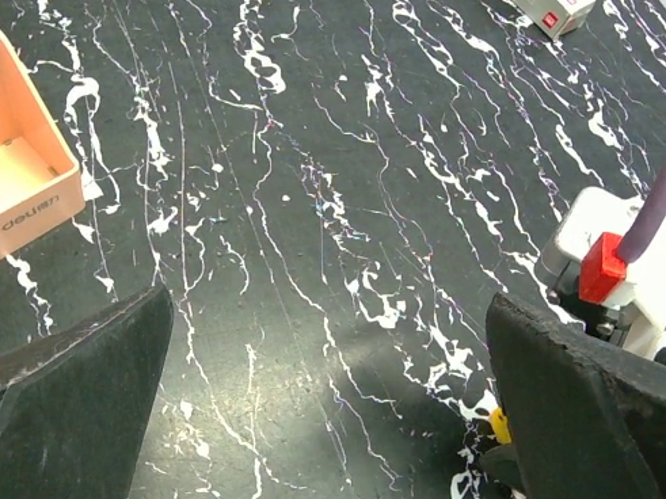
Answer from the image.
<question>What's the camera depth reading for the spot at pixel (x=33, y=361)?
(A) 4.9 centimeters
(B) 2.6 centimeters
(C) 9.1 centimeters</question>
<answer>C</answer>
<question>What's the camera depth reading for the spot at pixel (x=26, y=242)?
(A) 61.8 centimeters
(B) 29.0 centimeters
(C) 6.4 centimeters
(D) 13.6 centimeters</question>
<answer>B</answer>
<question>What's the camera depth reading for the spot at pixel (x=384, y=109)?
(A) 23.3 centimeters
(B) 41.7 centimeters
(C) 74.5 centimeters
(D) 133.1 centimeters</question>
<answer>B</answer>
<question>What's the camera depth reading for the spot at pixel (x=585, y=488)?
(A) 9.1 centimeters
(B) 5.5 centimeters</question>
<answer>A</answer>
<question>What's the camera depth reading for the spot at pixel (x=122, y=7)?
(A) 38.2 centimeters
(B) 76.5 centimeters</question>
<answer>A</answer>
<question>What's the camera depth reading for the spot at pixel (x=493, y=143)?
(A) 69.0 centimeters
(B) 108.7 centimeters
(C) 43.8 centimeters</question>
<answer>C</answer>
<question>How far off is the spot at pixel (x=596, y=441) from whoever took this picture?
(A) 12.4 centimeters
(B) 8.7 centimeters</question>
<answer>B</answer>
